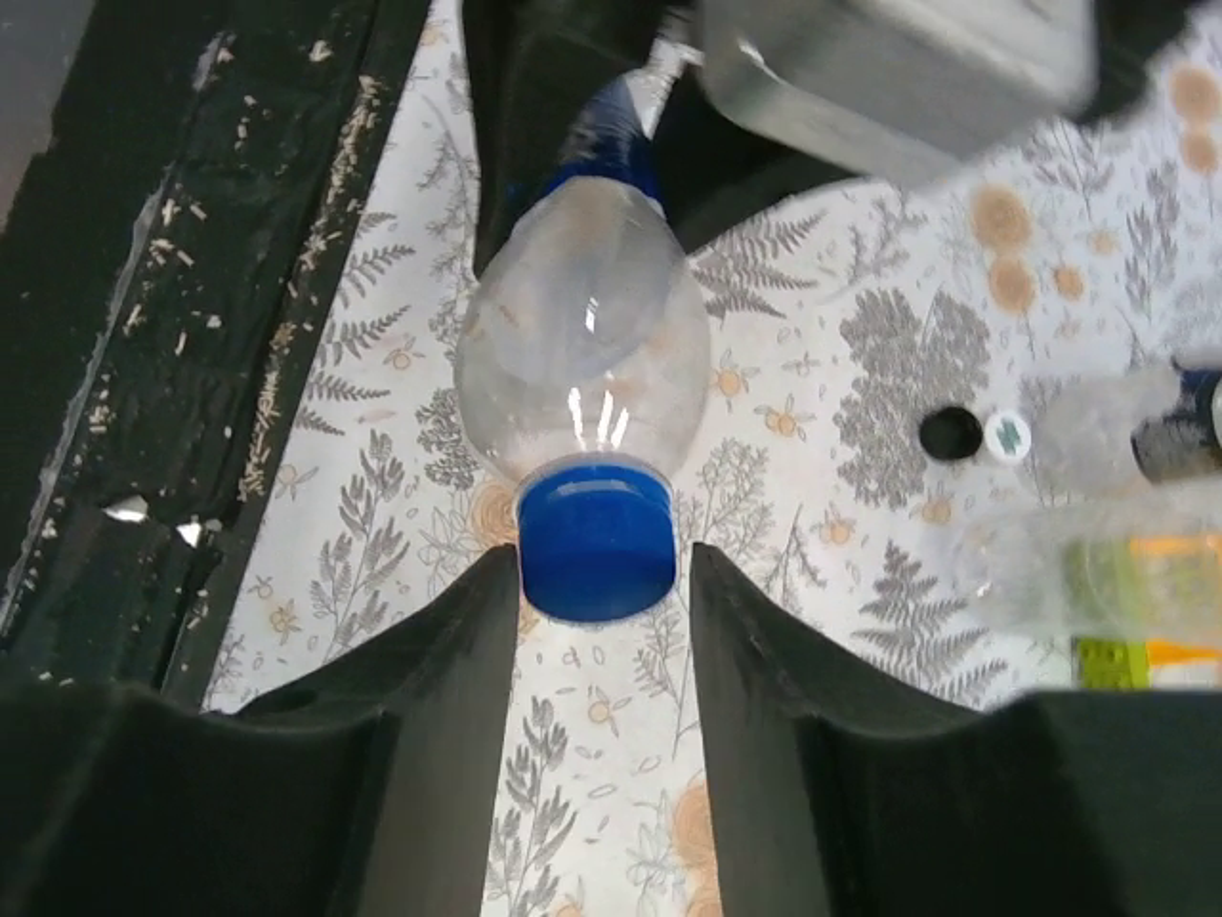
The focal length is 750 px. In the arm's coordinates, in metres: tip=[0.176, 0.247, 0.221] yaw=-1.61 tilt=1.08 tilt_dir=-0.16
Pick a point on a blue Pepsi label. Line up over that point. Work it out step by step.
Blue Pepsi label: at (608, 144)
Spot straight below the gripper: (604, 563)
Error right in the picture ≈ 0.006 m
Error up in the picture ≈ 0.108 m
Picture right, in the arm's axes = (cos(yaw), sin(yaw)) = (cos(-1.61), sin(-1.61)) = (-0.039, -0.999)
Picture up, in the arm's axes = (-sin(yaw), cos(yaw)) = (0.999, -0.039)
Move = error right × picture right + error up × picture up = 0.006 × (-0.039, -0.999) + 0.108 × (0.999, -0.039) = (0.108, -0.010) m
Goal = tip + move = (0.176, 0.247) + (0.108, -0.010) = (0.284, 0.237) m
Length of the move = √(0.108² + (-0.010)²) = 0.108 m
Lined up already (within 0.02 m)? 0.108 ≥ 0.02, so no
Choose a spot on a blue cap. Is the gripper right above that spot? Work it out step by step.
Blue cap: at (596, 530)
Spot straight below the gripper: (604, 563)
Error right in the picture ≈ -0.005 m
Error up in the picture ≈ 0.005 m
Picture right, in the arm's axes = (cos(yaw), sin(yaw)) = (cos(-1.61), sin(-1.61)) = (-0.039, -0.999)
Picture up, in the arm's axes = (-sin(yaw), cos(yaw)) = (0.999, -0.039)
Move = error right × picture right + error up × picture up = -0.005 × (-0.039, -0.999) + 0.005 × (0.999, -0.039) = (0.005, 0.005) m
Goal = tip + move = (0.176, 0.247) + (0.005, 0.005) = (0.181, 0.252) m
Length of the move = √(0.005² + 0.005²) = 0.007 m
Lined up (within 0.02 m)? 0.007 < 0.02, so yes
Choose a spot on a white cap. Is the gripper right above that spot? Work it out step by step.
White cap: at (1007, 430)
Spot straight below the gripper: (604, 563)
Error right in the picture ≈ 0.256 m
Error up in the picture ≈ 0.085 m
Picture right, in the arm's axes = (cos(yaw), sin(yaw)) = (cos(-1.61), sin(-1.61)) = (-0.039, -0.999)
Picture up, in the arm's axes = (-sin(yaw), cos(yaw)) = (0.999, -0.039)
Move = error right × picture right + error up × picture up = 0.256 × (-0.039, -0.999) + 0.085 × (0.999, -0.039) = (0.075, -0.259) m
Goal = tip + move = (0.176, 0.247) + (0.075, -0.259) = (0.251, -0.012) m
Length of the move = √(0.075² + (-0.259)²) = 0.270 m
Lined up (within 0.02 m)? 0.270 ≥ 0.02, so no
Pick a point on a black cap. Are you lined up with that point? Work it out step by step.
Black cap: at (951, 434)
Spot straight below the gripper: (604, 563)
Error right in the picture ≈ 0.227 m
Error up in the picture ≈ 0.083 m
Picture right, in the arm's axes = (cos(yaw), sin(yaw)) = (cos(-1.61), sin(-1.61)) = (-0.039, -0.999)
Picture up, in the arm's axes = (-sin(yaw), cos(yaw)) = (0.999, -0.039)
Move = error right × picture right + error up × picture up = 0.227 × (-0.039, -0.999) + 0.083 × (0.999, -0.039) = (0.074, -0.230) m
Goal = tip + move = (0.176, 0.247) + (0.074, -0.230) = (0.250, 0.017) m
Length of the move = √(0.074² + (-0.230)²) = 0.242 m
Lined up (within 0.02 m)? 0.242 ≥ 0.02, so no
